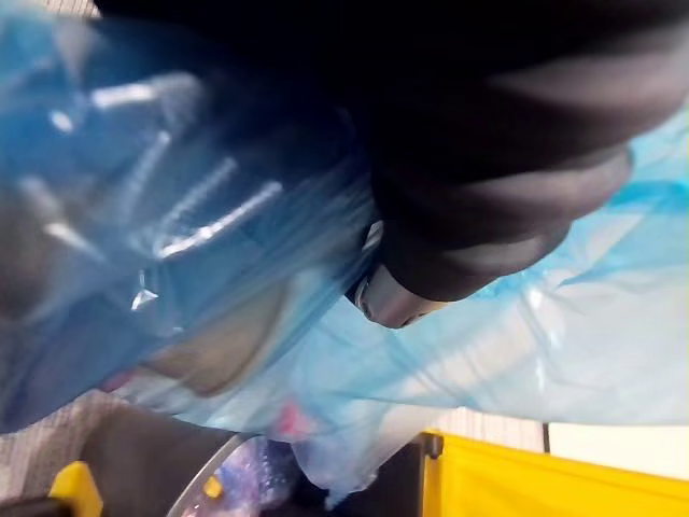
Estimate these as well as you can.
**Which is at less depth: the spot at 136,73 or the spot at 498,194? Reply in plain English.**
The spot at 498,194 is in front.

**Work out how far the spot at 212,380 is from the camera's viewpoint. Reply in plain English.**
Depth: 0.11 m.

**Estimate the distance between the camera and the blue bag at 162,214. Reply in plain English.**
It's about 0.08 m away.

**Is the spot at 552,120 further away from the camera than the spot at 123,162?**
No.

